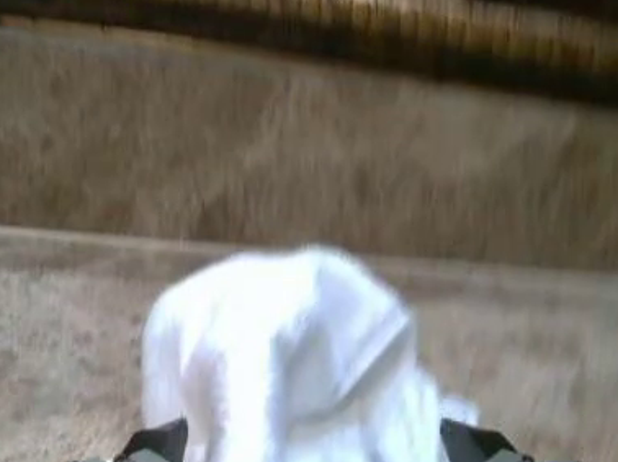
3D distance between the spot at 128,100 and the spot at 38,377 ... 7.0 in
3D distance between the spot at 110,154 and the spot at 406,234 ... 10.1 in
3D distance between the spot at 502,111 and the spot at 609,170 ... 4.6 in
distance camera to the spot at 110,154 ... 16.5 in
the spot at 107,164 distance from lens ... 16.6 in
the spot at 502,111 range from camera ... 18.0 in
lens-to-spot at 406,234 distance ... 18.8 in
